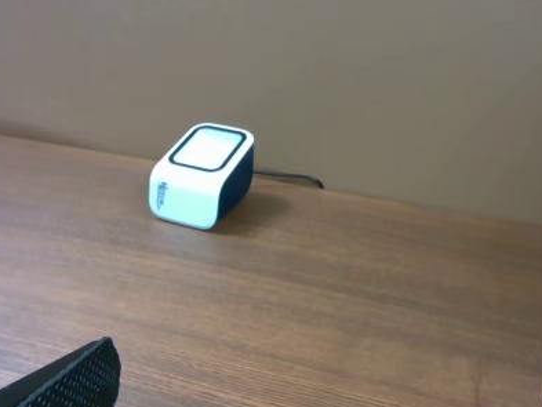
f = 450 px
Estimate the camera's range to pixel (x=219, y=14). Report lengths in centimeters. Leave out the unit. 59.2
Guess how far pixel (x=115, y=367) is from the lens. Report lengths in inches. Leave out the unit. 4.0
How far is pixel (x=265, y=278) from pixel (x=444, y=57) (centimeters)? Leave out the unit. 34.1
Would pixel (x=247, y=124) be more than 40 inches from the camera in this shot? no
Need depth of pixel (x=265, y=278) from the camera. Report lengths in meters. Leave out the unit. 0.444
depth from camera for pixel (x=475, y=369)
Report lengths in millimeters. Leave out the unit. 336
